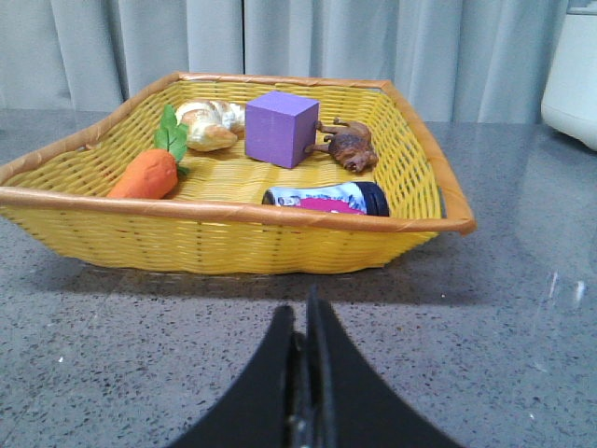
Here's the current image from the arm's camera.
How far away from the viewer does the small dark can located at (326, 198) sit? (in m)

about 0.298 m

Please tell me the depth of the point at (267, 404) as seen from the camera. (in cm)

about 7.2 cm

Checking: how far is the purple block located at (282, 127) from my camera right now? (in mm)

about 467 mm

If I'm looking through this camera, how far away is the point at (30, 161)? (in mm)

about 315 mm

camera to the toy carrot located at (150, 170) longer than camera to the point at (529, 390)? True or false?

true

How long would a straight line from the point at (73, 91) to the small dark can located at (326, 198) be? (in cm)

about 61.5 cm

